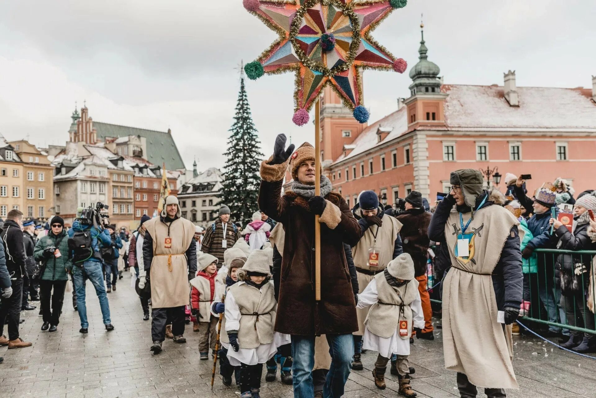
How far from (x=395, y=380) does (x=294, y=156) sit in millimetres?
2978

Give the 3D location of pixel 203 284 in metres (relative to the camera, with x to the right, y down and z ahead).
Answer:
(-1.38, 1.25, 7.54)

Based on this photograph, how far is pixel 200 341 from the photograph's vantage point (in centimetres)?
704

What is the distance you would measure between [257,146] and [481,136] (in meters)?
22.5

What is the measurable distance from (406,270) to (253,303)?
1.72 metres

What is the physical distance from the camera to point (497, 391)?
4234mm

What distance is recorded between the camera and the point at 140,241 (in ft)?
40.0

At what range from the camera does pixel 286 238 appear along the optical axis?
4.30 meters

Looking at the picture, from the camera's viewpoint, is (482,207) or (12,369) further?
(12,369)

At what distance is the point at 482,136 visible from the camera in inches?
1903

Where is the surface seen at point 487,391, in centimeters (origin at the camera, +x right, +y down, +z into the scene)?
(158, 161, 430)

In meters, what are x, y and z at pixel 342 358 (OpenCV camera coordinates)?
(0.36, 1.28, 4.15)

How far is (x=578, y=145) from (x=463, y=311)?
171 ft

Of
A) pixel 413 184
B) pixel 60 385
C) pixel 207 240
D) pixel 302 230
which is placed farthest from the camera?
pixel 413 184

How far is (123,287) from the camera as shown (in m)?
17.8

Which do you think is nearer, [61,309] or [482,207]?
[482,207]

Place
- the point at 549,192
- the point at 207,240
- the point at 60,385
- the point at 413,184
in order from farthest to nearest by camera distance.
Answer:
the point at 413,184, the point at 207,240, the point at 549,192, the point at 60,385

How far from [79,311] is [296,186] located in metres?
6.43

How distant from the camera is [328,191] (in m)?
4.38

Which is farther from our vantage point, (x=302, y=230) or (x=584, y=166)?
(x=584, y=166)

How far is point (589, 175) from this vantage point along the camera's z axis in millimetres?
49500

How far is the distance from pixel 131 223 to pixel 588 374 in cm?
7955

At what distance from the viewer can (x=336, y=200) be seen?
14.6ft
